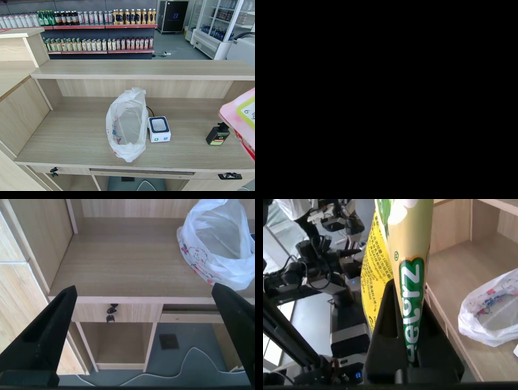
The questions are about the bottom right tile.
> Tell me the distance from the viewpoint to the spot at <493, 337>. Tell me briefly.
529 millimeters.
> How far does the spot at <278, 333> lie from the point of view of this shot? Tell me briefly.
Close to 375 millimeters.
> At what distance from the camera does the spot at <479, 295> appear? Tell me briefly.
About 640 millimeters.
